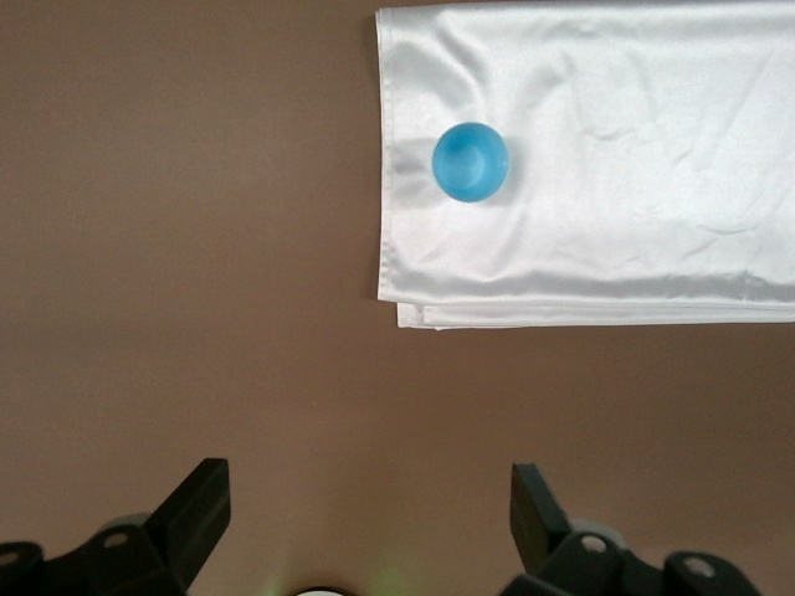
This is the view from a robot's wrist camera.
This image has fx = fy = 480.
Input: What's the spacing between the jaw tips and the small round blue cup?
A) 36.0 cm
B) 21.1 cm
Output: A
